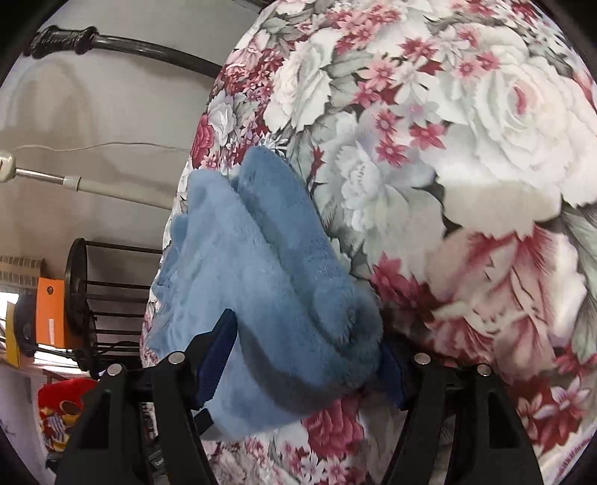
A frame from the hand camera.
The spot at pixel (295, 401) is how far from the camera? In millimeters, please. 109
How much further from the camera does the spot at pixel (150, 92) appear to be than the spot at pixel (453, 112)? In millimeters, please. 400
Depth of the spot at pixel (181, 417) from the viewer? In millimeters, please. 46
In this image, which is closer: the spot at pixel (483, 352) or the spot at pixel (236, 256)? spot at pixel (483, 352)
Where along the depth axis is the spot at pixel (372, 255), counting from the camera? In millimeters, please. 113
